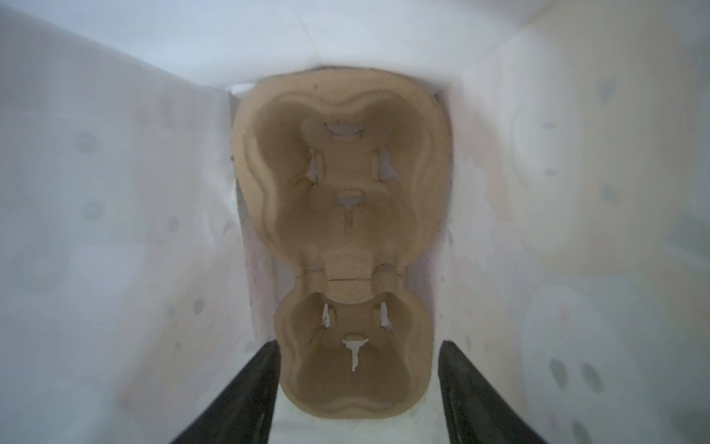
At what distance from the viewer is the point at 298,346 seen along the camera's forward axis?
16.3cm

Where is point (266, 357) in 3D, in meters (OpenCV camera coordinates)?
(-0.029, 0.042, 0.079)

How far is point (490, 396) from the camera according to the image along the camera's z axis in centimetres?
6.1

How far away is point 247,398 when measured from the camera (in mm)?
64

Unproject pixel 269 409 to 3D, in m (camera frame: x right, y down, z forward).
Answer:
(-0.026, 0.055, 0.075)

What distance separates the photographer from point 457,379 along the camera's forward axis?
72 mm

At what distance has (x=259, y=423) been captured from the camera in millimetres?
69

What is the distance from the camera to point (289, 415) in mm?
194

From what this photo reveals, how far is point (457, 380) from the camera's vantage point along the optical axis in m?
0.072

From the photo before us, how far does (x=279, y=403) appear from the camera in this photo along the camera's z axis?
0.261ft

